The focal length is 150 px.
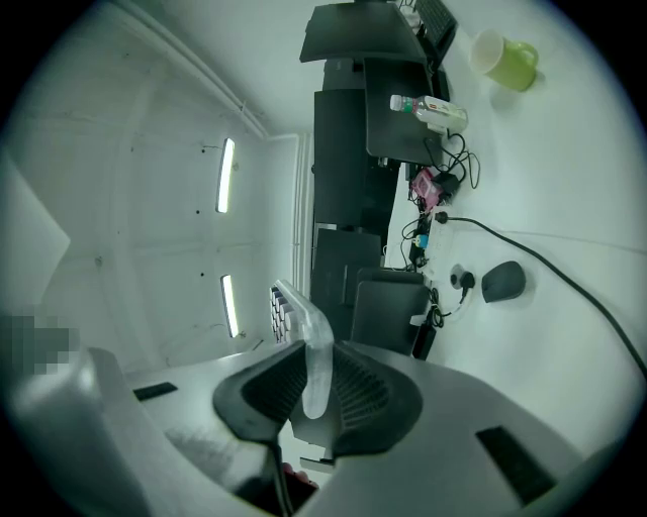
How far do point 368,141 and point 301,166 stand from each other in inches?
116.11

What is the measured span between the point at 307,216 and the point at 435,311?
3.05 metres

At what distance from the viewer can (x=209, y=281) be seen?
7.797ft

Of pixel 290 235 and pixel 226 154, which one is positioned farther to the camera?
pixel 290 235

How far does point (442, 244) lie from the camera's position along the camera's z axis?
37.5cm

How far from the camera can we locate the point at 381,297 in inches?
18.12

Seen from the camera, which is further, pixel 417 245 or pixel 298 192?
pixel 298 192

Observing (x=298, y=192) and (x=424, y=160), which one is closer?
(x=424, y=160)

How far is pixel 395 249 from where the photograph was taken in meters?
0.80

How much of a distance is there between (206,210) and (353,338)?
115.14 inches

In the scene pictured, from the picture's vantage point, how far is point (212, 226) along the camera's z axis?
2313 mm

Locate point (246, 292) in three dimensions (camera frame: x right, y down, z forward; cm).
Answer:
(-181.1, 63.2, 329.4)

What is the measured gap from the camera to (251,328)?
11.523 ft

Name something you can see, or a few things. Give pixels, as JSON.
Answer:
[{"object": "calculator", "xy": [308, 349]}]

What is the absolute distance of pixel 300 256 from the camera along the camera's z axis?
124.20 inches

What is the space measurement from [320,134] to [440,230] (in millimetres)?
592

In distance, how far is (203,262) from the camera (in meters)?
2.24

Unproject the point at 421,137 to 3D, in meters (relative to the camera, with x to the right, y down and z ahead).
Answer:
(0.288, -0.379, 0.328)
